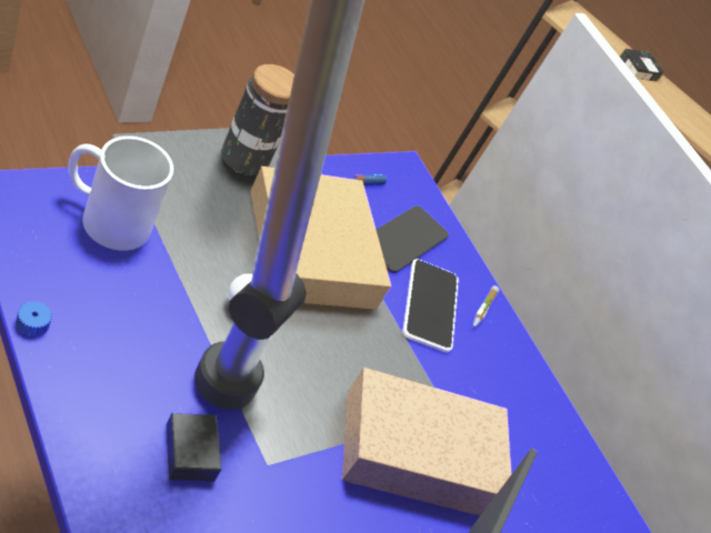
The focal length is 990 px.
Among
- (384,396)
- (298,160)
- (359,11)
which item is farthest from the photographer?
(384,396)

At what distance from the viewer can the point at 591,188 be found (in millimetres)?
1456

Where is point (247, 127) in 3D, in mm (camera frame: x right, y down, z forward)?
(-141, -181, 1289)

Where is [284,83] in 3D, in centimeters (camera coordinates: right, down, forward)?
(-9.0, -23.4, 126.9)

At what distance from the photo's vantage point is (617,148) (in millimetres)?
1408

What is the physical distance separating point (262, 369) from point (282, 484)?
130mm

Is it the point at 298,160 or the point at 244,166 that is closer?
the point at 298,160

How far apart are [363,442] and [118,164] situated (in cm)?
43.9

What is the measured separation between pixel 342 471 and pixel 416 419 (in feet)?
0.33

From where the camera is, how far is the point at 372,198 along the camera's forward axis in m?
1.42

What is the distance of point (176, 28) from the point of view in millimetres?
2317

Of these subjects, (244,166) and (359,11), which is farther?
(244,166)

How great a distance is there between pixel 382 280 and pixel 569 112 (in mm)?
441

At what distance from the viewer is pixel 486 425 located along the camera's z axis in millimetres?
1155

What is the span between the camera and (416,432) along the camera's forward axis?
1.11 m

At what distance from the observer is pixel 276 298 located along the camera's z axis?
981 millimetres

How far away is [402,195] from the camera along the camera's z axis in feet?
4.77

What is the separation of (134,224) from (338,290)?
10.20 inches

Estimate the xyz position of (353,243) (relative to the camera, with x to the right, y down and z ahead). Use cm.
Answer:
(-0.2, -2.9, 127.2)

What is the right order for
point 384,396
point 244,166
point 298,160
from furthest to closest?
point 244,166 > point 384,396 > point 298,160

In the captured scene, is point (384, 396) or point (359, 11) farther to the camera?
point (384, 396)

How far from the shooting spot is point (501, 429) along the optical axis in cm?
116.1

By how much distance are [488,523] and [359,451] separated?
0.18 m
